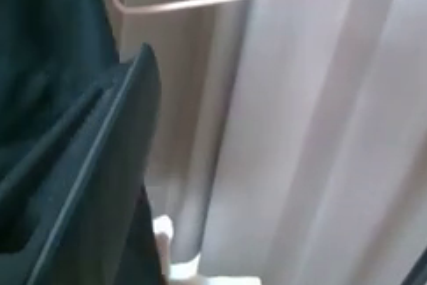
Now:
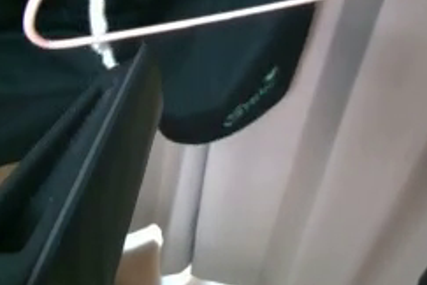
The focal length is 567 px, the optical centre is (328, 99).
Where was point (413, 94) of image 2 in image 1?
[418, 78]
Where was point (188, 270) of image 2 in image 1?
[197, 259]
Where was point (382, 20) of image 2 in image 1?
[391, 14]
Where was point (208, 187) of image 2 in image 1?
[218, 181]
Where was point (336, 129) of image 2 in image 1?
[345, 113]
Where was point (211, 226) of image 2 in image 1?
[220, 217]
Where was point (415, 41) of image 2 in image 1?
[420, 27]
